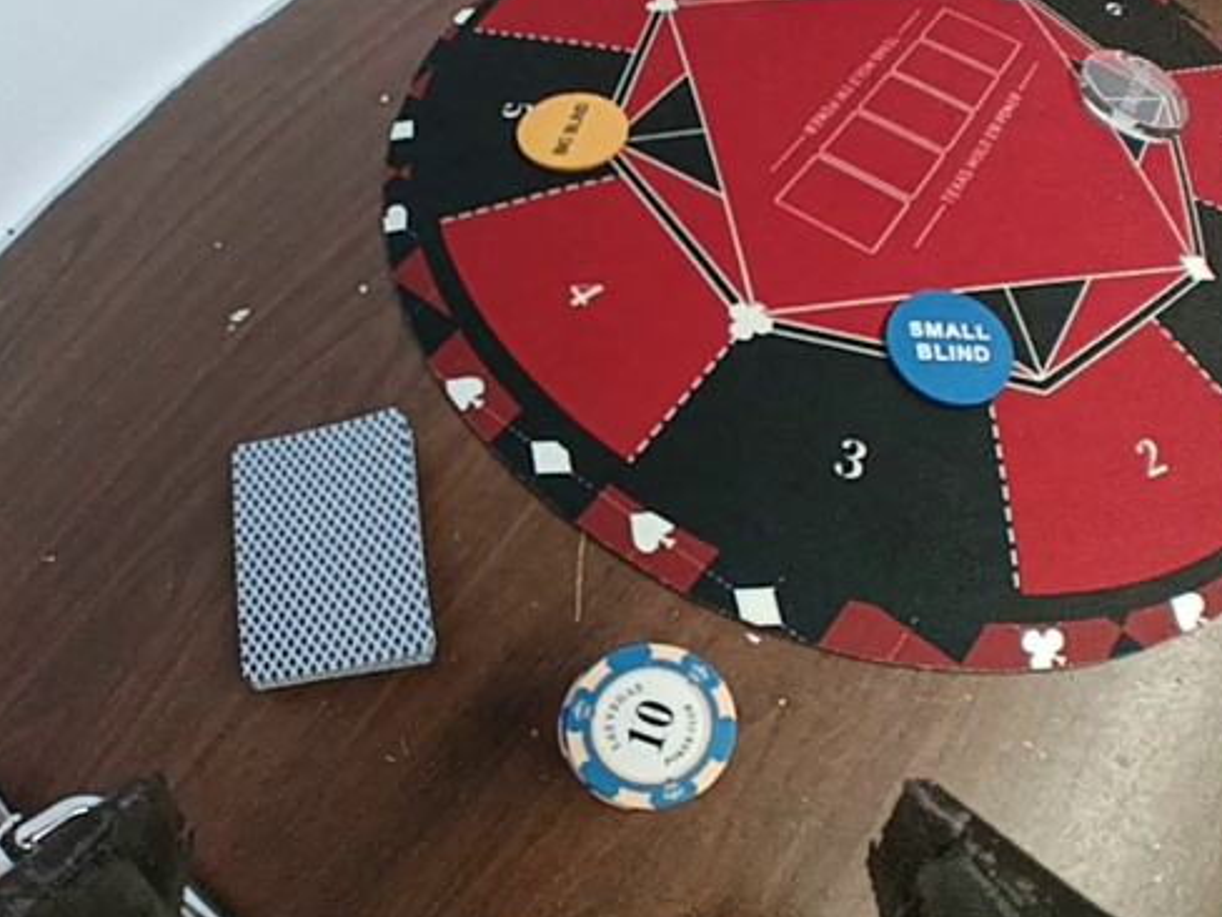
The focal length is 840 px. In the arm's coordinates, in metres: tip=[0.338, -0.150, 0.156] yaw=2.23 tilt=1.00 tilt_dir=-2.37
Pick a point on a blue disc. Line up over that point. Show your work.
Blue disc: pixel (952, 349)
Spot straight below the gripper: (616, 864)
Error right in the picture ≈ 0.129 m
Error up in the picture ≈ 0.160 m
Picture right, in the arm's axes = (cos(yaw), sin(yaw)) = (cos(2.23), sin(2.23)) = (-0.612, 0.790)
Picture up, in the arm's axes = (-sin(yaw), cos(yaw)) = (-0.790, -0.612)
Move = error right · picture right + error up · picture up = 0.129 · (-0.612, 0.790) + 0.160 · (-0.790, -0.612) = (-0.205, 0.004) m
Target = tip + move = (0.338, -0.150) + (-0.205, 0.004) = (0.133, -0.146) m
Length of the move = √((-0.205)² + 0.004²) = 0.205 m
Lined up already (within 0.02 m)? 0.205 ≥ 0.02, so no
